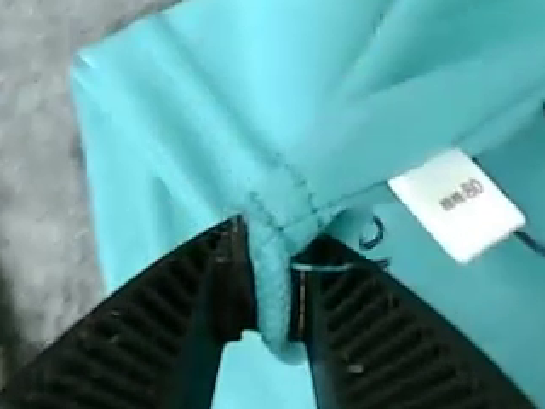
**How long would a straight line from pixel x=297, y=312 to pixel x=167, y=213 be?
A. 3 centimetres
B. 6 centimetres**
B. 6 centimetres

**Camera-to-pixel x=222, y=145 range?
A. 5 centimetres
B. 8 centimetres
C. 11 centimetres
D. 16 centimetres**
D. 16 centimetres

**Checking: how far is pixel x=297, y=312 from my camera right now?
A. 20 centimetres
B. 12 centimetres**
B. 12 centimetres

